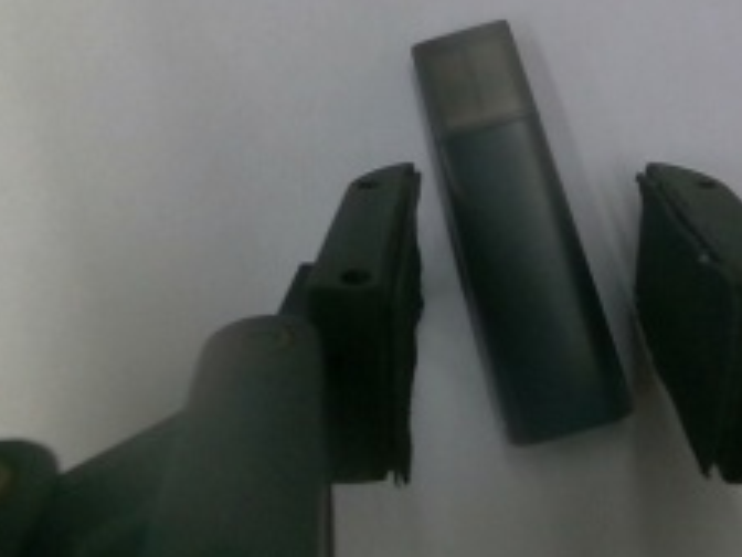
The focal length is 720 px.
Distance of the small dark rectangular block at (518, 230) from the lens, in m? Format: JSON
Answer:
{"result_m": 0.105}
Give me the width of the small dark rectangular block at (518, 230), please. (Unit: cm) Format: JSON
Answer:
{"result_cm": 1.8}
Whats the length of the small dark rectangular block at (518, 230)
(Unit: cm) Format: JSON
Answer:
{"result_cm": 6.1}
